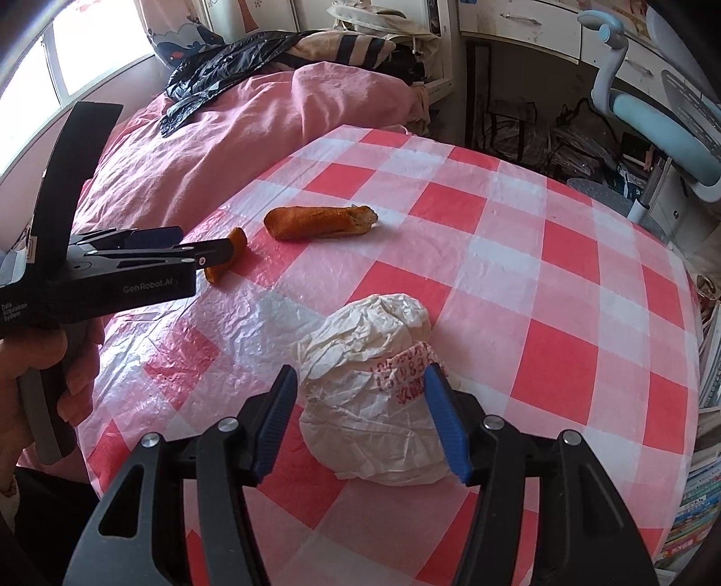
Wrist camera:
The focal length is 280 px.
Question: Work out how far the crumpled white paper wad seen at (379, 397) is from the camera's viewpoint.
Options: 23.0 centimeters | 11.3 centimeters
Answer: 11.3 centimeters

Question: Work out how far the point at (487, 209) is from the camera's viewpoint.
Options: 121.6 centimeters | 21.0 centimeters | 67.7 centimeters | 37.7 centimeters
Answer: 21.0 centimeters

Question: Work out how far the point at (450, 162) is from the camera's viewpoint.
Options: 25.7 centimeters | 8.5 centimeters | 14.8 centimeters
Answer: 25.7 centimeters

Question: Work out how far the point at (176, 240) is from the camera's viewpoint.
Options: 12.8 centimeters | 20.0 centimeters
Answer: 20.0 centimeters

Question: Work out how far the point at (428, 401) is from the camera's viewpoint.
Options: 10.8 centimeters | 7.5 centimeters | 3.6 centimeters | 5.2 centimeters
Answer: 10.8 centimeters

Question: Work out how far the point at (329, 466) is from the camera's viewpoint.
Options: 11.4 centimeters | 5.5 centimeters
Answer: 11.4 centimeters

